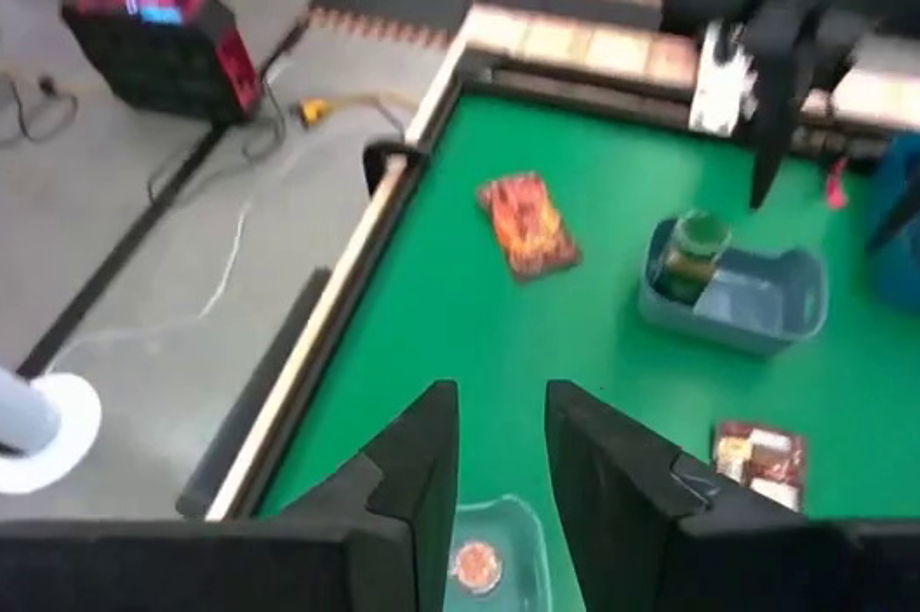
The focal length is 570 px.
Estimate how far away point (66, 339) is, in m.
1.560
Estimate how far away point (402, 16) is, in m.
2.225
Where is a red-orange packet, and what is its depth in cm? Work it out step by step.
Position in the image: (534, 239)
Opposite edges: (498, 239), (556, 211)
Apparent size = √((556 − 498)² + (239 − 211)²) = 64 px
True size ≈ 7.3 cm
Depth = focal length × true size / apparent size = 570 × 7.3 / 64 = 65.0 cm
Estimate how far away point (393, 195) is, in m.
0.633
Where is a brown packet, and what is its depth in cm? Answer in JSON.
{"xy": [757, 449], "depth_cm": 46.4}
